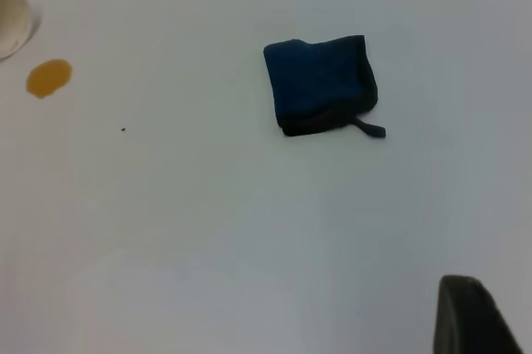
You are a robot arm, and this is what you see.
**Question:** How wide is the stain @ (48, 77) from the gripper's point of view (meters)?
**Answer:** 0.053

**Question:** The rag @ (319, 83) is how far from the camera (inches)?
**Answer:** 23.0

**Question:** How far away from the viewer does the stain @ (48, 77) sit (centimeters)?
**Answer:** 62.5

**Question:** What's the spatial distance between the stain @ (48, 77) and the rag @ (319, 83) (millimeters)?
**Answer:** 299

